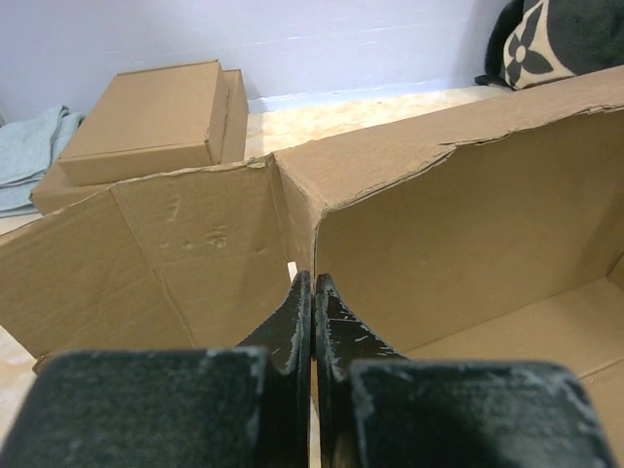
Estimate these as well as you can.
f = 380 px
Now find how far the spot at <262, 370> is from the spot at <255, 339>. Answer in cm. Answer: Around 5.3 centimetres.
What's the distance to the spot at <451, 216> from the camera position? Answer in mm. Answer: About 212 millimetres.
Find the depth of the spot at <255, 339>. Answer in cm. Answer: The depth is 8.6 centimetres.
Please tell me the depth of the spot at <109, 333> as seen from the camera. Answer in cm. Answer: That's 17.1 centimetres.
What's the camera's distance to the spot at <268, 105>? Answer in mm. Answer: About 581 millimetres.
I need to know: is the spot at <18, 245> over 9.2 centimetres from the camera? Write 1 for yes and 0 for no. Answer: 1
